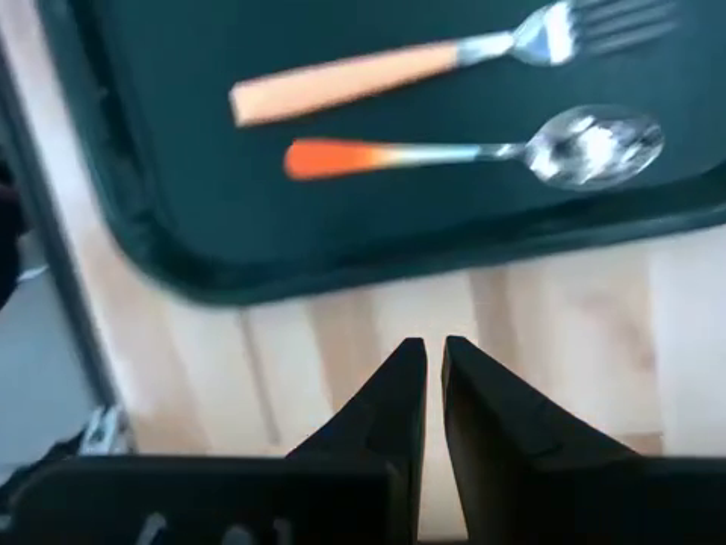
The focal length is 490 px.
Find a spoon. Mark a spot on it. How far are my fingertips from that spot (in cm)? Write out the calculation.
Where the fingertips would meet: at (434, 361), depth ≈ 10.9 cm
Spoon: at (595, 146), depth ≈ 22.4 cm
Forward = object depth - fingertip depth = 22.4 - 10.9 = 11.5 cm
Right of the fingertips ≈ 8.5 cm
Down from the fingertips ≈ -7.9 cm
Distance = sqrt(forward^2 + right^2 + down^2) = sqrt(11.5^2 + 8.5^2 + (-7.9)^2) = 16.3 cm
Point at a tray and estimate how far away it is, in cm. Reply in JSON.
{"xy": [248, 236], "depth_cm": 27.5}
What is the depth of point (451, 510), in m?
0.29
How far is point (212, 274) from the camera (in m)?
0.28
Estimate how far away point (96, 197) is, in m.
0.27
